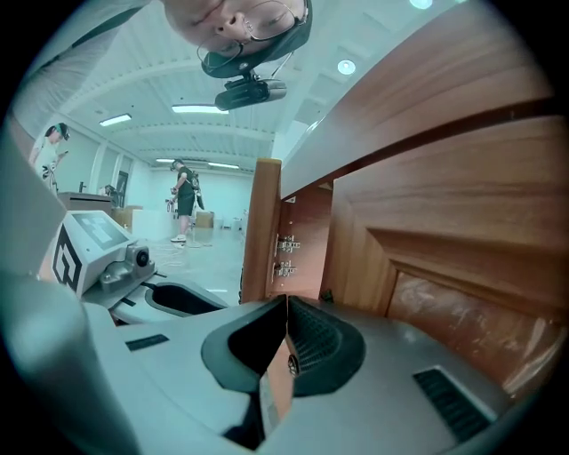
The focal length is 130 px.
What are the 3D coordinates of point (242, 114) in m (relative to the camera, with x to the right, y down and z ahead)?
(-0.983, -2.617, 2.459)

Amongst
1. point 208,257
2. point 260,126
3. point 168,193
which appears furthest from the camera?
point 168,193

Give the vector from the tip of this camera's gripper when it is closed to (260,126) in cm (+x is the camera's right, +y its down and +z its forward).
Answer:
(-60.8, -263.8, 281.1)

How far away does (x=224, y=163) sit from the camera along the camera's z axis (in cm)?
467.2

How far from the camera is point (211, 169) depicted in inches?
195.67

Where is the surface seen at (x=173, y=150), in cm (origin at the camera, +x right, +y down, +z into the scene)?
(-432.3, -301.0, 389.0)

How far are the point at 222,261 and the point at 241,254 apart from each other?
541 mm

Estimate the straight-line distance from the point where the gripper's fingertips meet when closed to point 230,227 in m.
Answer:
6.025

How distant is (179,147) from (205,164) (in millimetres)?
1287

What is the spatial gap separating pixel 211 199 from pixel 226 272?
4721 mm

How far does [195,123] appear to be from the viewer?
104.27 inches

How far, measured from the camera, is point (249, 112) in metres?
2.401

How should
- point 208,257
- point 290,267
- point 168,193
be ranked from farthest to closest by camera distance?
point 168,193
point 208,257
point 290,267

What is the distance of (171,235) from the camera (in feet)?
8.792

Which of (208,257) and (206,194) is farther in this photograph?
(206,194)

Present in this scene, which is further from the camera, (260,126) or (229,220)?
(229,220)

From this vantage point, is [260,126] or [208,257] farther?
[260,126]

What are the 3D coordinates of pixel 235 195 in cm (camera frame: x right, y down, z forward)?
(-212.6, -140.3, 543.4)

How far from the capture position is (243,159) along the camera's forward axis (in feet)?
15.489

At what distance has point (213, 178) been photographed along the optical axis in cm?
508.6

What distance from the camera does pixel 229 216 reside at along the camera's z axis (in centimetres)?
554.5

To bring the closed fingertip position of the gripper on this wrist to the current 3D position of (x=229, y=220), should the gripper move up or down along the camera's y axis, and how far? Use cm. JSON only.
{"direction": "up", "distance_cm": 36.2}

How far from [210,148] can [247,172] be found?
1816mm

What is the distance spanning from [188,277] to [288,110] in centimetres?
306.7

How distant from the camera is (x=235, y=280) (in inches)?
55.72

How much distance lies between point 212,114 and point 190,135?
140.8 centimetres
